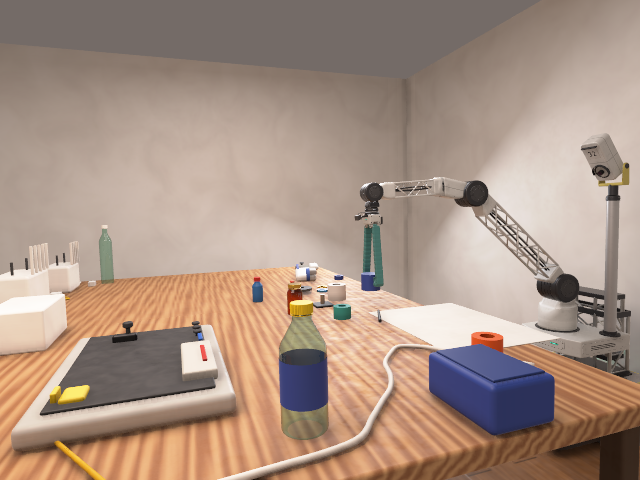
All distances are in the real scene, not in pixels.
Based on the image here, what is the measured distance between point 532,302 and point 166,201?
3095 millimetres

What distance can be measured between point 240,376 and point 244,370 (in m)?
0.04

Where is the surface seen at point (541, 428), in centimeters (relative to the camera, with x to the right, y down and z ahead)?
(43.8, 37.3, 83.0)

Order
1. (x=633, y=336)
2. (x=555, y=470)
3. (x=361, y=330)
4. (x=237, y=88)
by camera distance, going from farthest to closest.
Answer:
(x=237, y=88) → (x=633, y=336) → (x=555, y=470) → (x=361, y=330)

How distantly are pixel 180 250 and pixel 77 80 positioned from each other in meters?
1.63

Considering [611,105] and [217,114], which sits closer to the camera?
[611,105]

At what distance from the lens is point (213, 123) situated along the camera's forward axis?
384.7 centimetres

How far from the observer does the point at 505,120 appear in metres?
3.17

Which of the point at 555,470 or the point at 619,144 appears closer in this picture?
the point at 555,470

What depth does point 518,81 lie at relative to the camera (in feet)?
9.97

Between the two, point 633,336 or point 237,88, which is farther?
point 237,88

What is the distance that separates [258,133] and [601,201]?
2817 mm

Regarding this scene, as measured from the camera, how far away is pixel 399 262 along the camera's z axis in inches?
179.93

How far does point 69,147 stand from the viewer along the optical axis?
348.2cm

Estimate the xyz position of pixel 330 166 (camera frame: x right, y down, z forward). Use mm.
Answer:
(106, -743, 4245)

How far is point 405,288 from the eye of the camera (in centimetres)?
461.4

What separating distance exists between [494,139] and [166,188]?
9.171ft

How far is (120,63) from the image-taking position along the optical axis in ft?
11.71

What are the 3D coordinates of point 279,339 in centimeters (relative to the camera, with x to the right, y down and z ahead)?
(-14.0, 34.3, 144.9)

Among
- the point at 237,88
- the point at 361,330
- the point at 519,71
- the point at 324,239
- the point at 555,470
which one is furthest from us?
the point at 324,239

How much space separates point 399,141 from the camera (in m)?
4.48

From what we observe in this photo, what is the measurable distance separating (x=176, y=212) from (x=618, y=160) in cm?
325.3

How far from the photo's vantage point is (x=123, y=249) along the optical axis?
144.17 inches
